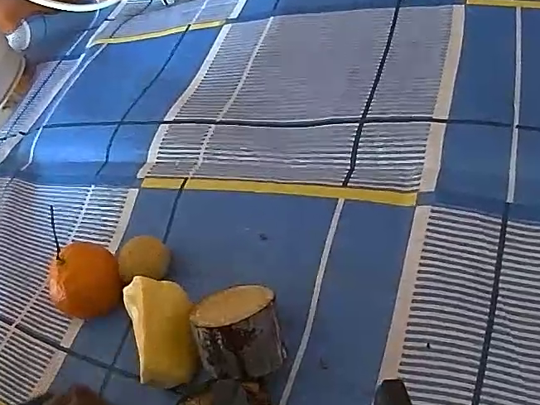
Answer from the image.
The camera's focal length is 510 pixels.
(1) If a plate must go to the left of both the small yellow fruit at pixel (142, 257) and the cut stub at pixel (234, 324) in the image, which one must it go beside, the cut stub at pixel (234, 324) or the small yellow fruit at pixel (142, 257)?
Solution: the small yellow fruit
(2) Is the orange at pixel (82, 272)'s pixel x-coordinate greater than half the image width?
Solution: no
(3) If the robot visits the small yellow fruit at pixel (142, 257) first and then the cut stub at pixel (234, 324), which way does it travel between them, left or right?
Solution: right
